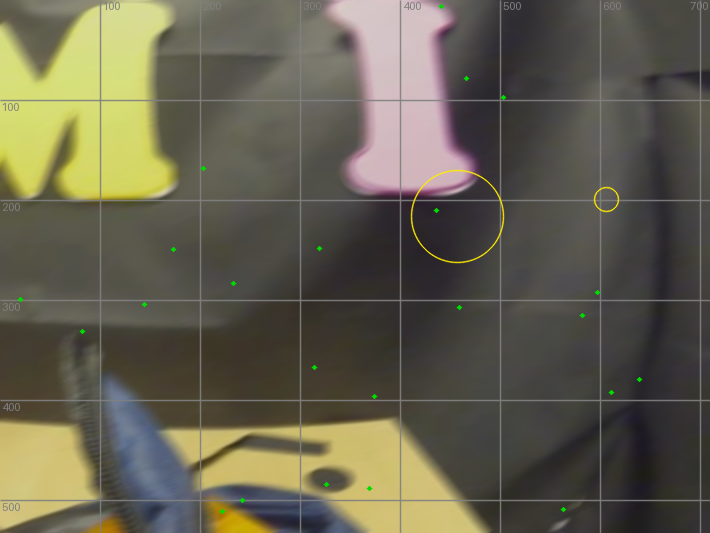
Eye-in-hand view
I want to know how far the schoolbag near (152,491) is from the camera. 10.5 centimetres
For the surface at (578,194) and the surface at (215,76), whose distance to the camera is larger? the surface at (578,194)
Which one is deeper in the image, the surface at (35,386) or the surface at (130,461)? the surface at (35,386)
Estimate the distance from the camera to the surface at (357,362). 67.0 centimetres
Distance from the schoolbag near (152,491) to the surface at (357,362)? 57.4 centimetres
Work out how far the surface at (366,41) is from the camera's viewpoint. 58.3 centimetres
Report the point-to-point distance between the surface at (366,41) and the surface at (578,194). 36.7 centimetres
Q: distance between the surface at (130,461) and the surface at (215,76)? 58.2 centimetres
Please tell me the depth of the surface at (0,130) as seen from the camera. 51.4 centimetres
